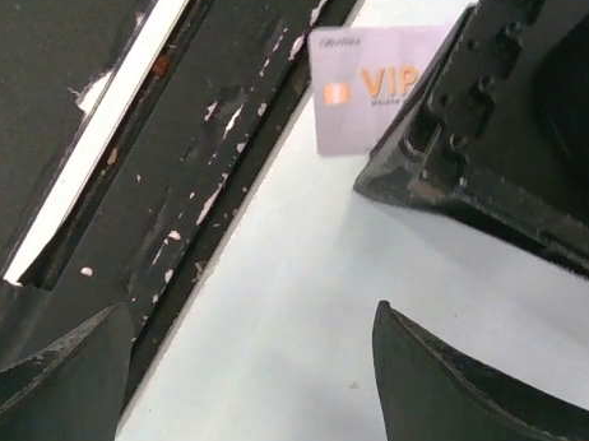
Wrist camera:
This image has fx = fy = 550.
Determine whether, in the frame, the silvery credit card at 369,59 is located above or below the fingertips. above
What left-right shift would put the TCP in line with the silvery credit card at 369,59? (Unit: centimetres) right by 5.2 centimetres
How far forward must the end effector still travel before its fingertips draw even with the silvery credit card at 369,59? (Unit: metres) about 0.138 metres
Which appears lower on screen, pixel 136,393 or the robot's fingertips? pixel 136,393
